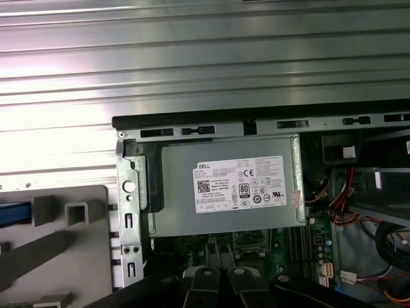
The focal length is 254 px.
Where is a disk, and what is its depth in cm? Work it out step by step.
Position in the image: (13, 214)
Endpoints: (14, 203), (16, 224)
Size in pixels = √((16 − 14)² + (224 − 203)²) = 21 px
Physical size ≈ 2.5 cm
Depth = focal length × physical size ÷ size in pixels = 254 × 2.5 ÷ 21 = 30.2 cm
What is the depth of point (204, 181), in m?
0.215
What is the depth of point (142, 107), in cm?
37.7
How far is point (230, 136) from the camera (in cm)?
20.8
